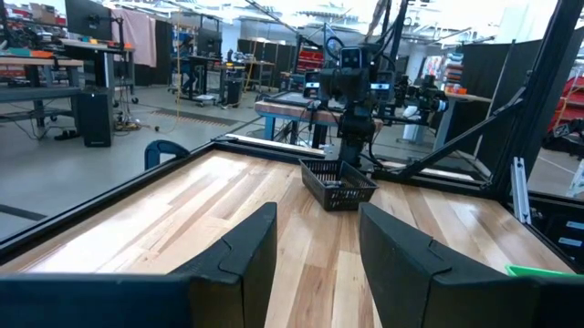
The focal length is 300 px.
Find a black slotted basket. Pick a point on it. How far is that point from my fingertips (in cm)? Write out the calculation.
Where the fingertips would meet: pixel (321, 218), depth ≈ 11.0 cm
Black slotted basket: pixel (341, 197), depth ≈ 54.2 cm
Forward = object depth - fingertip depth = 54.2 - 11.0 = 43.2 cm
Right of the fingertips ≈ 7.8 cm
Down from the fingertips ≈ 3.7 cm
Total distance = √(forward² + right² + down²) = √(43.2² + 7.8² + 3.7²) = 44.1 cm
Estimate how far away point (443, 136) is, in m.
3.793
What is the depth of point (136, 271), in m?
0.342
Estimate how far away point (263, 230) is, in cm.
7.9
